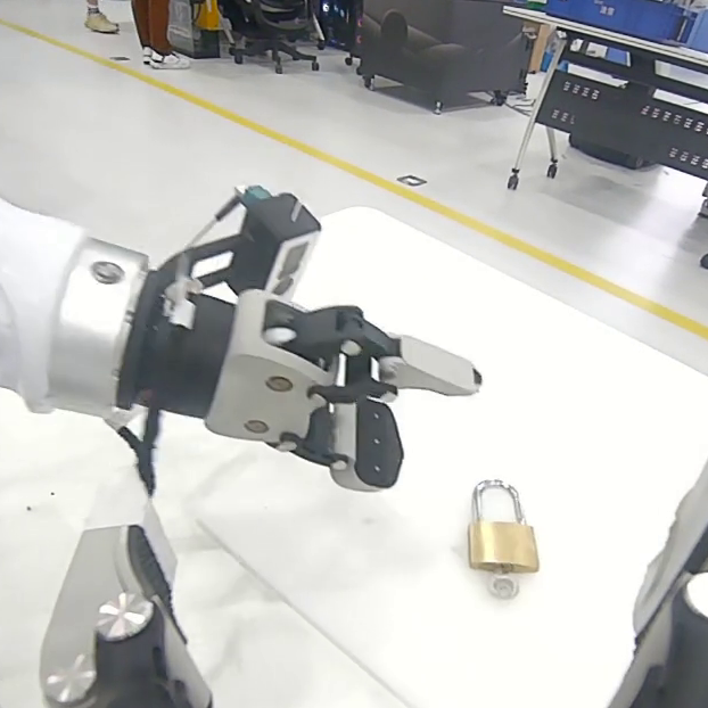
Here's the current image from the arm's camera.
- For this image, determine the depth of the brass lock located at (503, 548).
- approx. 360 mm
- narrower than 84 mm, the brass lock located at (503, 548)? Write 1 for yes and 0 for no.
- 1
